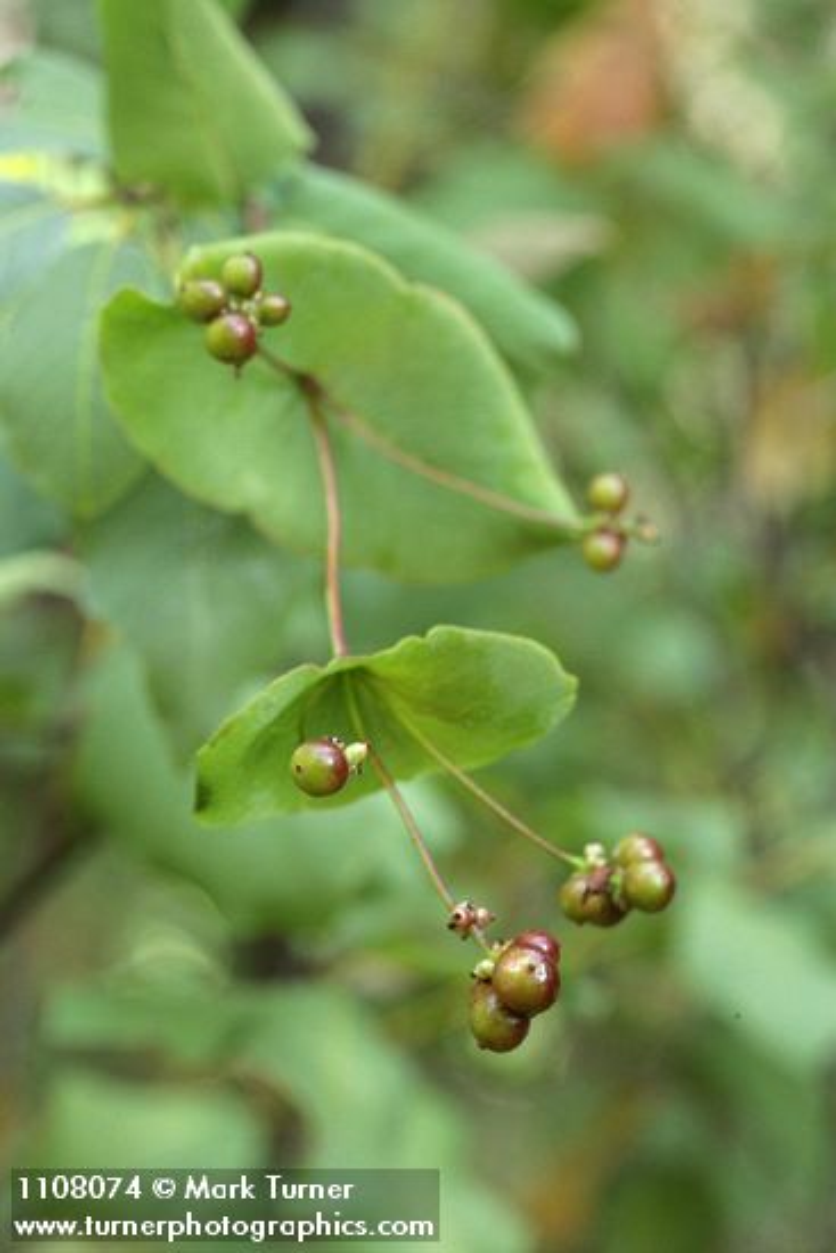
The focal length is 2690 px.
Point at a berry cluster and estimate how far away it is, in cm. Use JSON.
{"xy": [233, 308], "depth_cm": 34.5}
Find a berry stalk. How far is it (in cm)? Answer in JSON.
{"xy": [490, 800], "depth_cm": 32.7}
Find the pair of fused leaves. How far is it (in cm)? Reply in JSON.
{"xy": [376, 411], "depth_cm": 37.0}
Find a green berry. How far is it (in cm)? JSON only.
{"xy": [525, 980], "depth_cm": 30.0}
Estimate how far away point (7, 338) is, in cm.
38.6
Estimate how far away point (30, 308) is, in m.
0.389
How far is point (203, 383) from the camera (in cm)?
36.2
